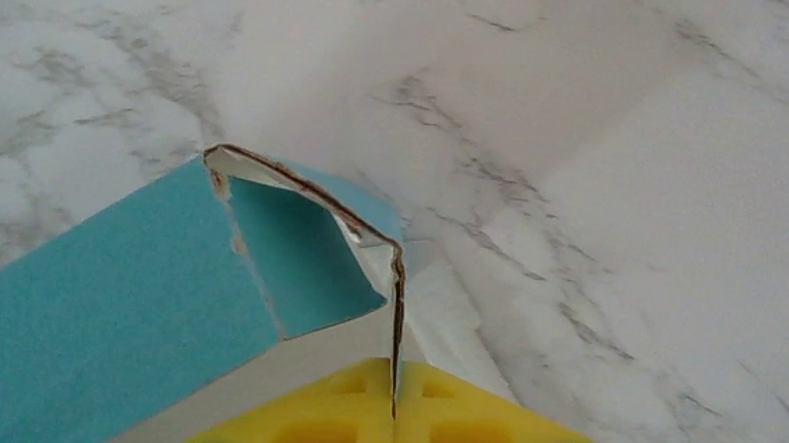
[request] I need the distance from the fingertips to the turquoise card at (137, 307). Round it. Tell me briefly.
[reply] Estimated at 4cm.
